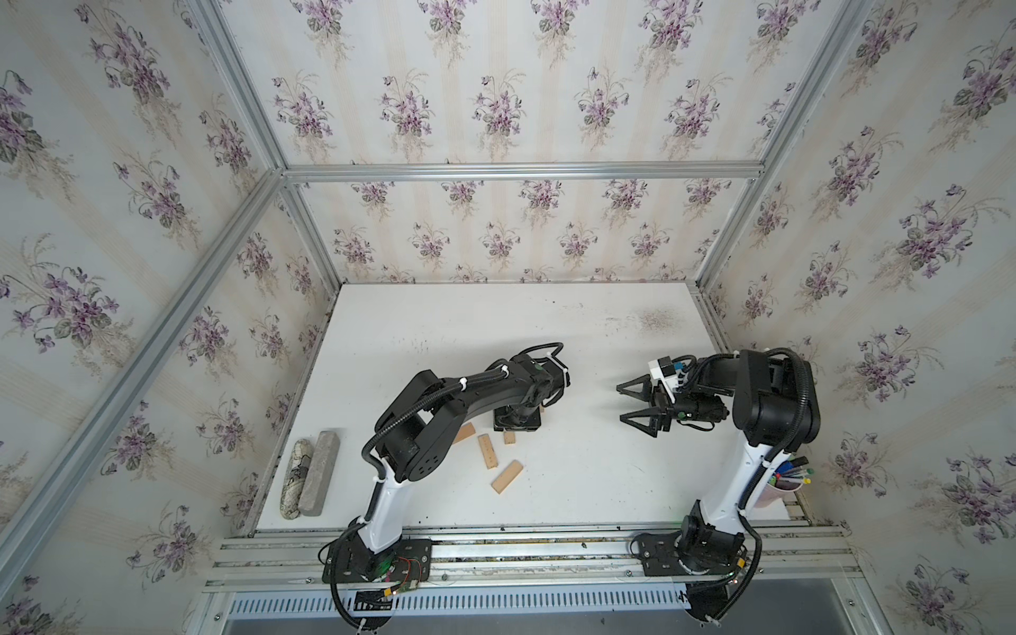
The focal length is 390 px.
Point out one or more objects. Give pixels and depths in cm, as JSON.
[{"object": "wooden block", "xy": [502, 481], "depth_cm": 83.9}, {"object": "wooden block", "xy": [489, 457], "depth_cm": 86.5}]
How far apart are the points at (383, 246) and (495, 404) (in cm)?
76.3
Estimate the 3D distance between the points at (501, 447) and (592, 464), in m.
0.208
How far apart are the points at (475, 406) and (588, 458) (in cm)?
45.2
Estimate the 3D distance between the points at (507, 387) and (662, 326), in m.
0.690
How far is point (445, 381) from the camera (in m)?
0.553
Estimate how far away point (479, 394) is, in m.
0.566
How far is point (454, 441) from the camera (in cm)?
52.5
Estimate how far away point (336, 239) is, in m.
1.139
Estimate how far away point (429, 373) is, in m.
0.551
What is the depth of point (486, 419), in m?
0.933
